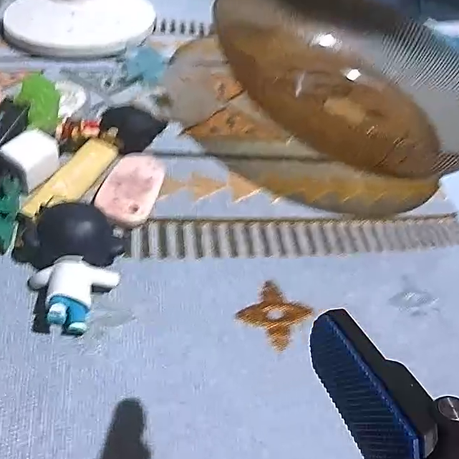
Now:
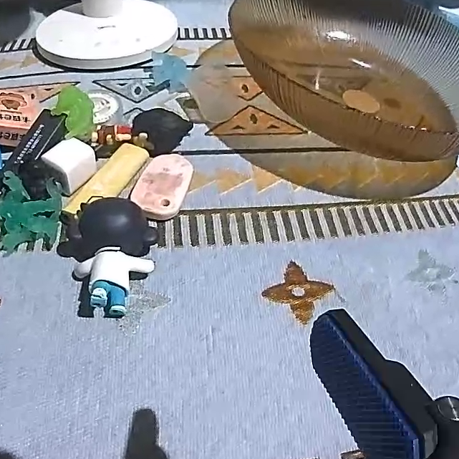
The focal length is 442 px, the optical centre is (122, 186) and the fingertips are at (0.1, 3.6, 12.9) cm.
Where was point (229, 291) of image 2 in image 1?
[200, 311]
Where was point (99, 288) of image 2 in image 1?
[57, 304]
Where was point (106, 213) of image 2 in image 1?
[69, 217]
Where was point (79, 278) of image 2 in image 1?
[35, 289]
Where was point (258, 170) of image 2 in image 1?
[234, 177]
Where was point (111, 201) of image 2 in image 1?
[75, 205]
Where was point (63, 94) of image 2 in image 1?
[27, 82]
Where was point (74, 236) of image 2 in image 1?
[32, 241]
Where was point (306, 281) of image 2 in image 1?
[283, 302]
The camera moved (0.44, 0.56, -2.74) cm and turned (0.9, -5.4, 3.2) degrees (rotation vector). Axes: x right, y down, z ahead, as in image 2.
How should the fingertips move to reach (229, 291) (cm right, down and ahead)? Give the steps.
Match in image 1: (200, 311)
Lens distortion: small
Without the rotation = (200, 311) rotated by (-0.9, 5.4, -3.2) degrees = (252, 316)
Parallax in y = 316 - 291 = 25 px
Pixels from centre = 316 - 186 = 130 px
Depth = (focal length * move down - pixels from centre * move ahead) / parallax = (442 * 0.56 - 130 * (-2.74)) / 25 = (247.52 - (-356.2)) / 25 = 603.72 / 25 = 24.1 cm
Right of the camera ≈ 6.1 cm
Down from the camera ≈ 6.0 cm
Offset = (right, down, depth) - fingertips = (6.1, 6.0, 24.1) - (0.1, 3.6, 12.9) = (6.0, 2.4, 11.2) cm
Would closing now pinch that exact spot? no
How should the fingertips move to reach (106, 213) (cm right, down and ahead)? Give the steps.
Match in image 1: (69, 217)
Lens distortion: too large to triangulate
Estimated depth ≈ 25.2 cm
Right of the camera = (x - centre x) * depth / focal length = (106 - 122) * 25.2 / 442 = -0.9 cm
Down from the camera = (y - centre y) * depth / focal length = (213 - 186) * 25.2 / 442 = 1.5 cm
Offset = (right, down, depth) - fingertips = (-0.9, 1.5, 25.2) - (0.1, 3.6, 12.9) = (-1.0, -2.1, 12.3) cm
Would closing now pinch that exact spot? no
